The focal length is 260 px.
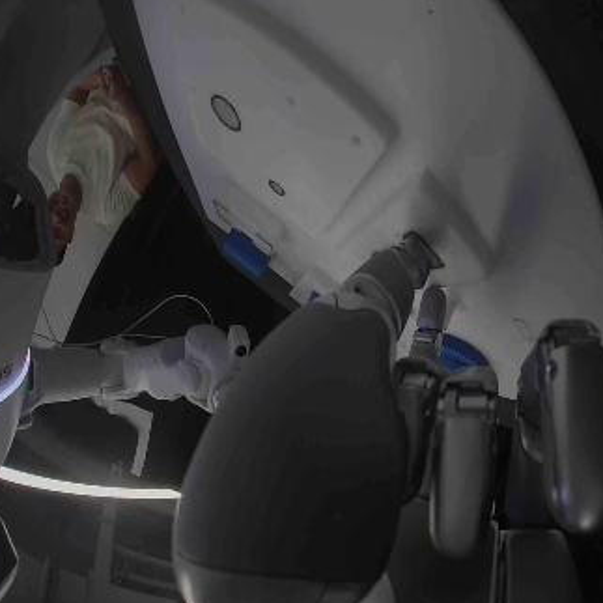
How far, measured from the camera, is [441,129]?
2.86 inches

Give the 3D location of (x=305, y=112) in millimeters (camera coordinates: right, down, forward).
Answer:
(-1, -63, 98)

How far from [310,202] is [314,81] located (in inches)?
2.86

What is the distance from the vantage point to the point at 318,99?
0.290 ft

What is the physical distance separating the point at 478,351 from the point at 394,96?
170mm

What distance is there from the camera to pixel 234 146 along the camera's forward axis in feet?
0.512

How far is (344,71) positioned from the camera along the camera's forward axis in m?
0.081

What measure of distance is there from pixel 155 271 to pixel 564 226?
148.7cm

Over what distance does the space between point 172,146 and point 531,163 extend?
1.100 ft

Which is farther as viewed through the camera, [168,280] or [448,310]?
[168,280]

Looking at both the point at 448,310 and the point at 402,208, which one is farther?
the point at 448,310

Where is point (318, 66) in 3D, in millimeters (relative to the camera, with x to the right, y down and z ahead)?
(2, -71, 82)

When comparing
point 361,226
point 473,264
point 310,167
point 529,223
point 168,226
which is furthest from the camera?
point 168,226

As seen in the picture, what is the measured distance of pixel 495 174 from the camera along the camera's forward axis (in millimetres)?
68

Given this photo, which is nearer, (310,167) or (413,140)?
(413,140)

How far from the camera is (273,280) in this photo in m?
0.517

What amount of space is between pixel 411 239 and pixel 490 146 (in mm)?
55

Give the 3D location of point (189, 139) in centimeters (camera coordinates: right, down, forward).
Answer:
(-10.6, -11.8, 21.1)

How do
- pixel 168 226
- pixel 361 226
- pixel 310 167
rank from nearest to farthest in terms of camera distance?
pixel 310 167 → pixel 361 226 → pixel 168 226

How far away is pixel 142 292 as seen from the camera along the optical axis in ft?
4.024

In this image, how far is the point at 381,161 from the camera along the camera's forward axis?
0.104 m

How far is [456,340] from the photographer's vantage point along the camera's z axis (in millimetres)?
177

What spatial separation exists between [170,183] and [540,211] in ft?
4.919
